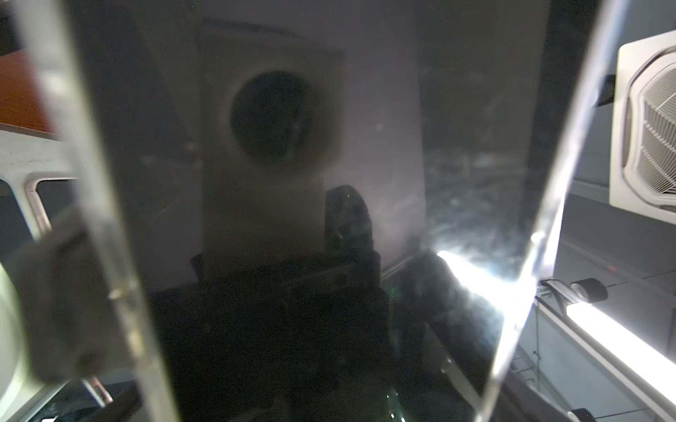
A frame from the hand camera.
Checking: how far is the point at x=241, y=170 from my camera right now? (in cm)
3.8 centimetres

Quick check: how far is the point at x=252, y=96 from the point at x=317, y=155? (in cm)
1.3 centimetres

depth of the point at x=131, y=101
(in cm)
3.3 centimetres

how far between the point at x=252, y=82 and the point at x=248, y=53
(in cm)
0.4 centimetres

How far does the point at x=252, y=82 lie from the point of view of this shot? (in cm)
3.5 centimetres

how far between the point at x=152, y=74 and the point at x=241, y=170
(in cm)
1.6 centimetres

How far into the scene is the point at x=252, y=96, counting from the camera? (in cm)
3.6 centimetres

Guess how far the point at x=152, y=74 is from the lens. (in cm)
3.3 centimetres

